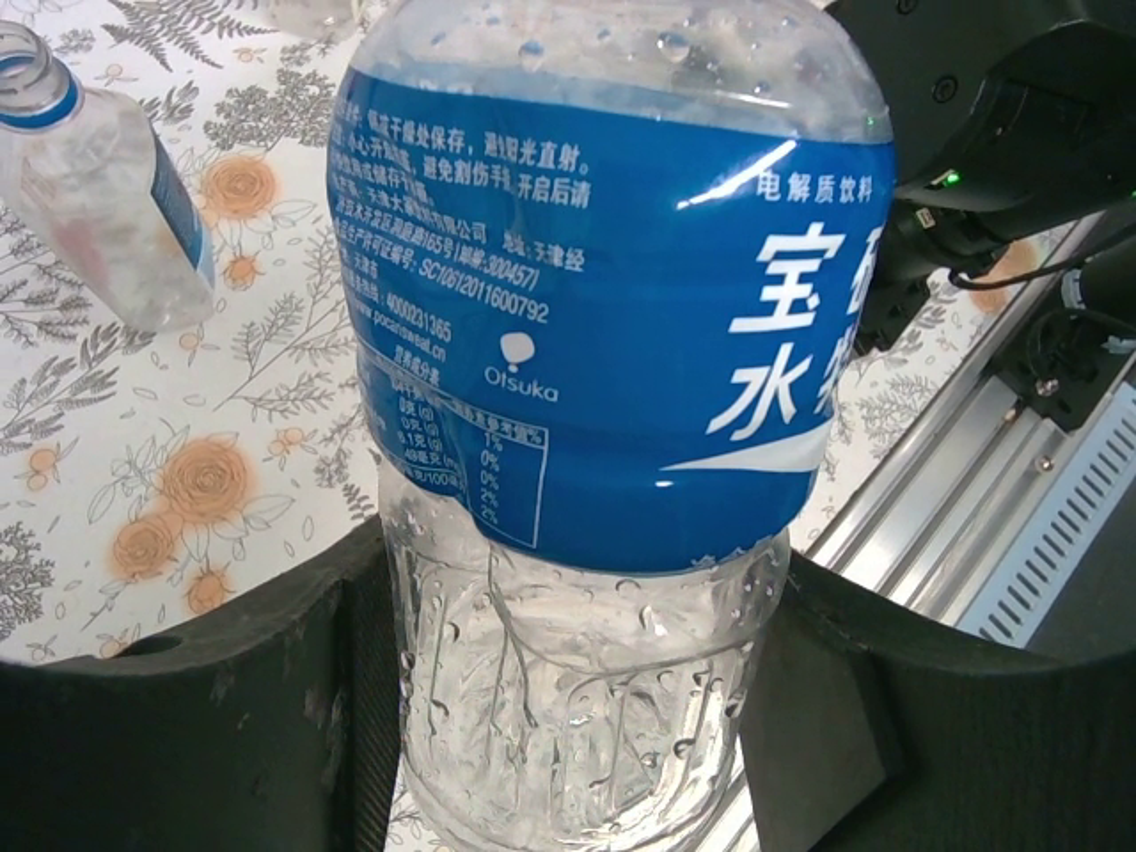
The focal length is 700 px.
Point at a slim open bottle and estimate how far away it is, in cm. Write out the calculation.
Position in the image: (91, 196)
Edges: (37, 236), (150, 123)
Span in the image = √((150 − 37)² + (236 − 123)²) = 160 px
Actual span ≈ 6.3 cm
Depth = focal length × actual span ÷ span in the image = 700 × 6.3 ÷ 160 = 27.6 cm
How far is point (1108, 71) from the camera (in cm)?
16.6
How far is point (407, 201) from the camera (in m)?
0.066
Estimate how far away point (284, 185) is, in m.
0.404
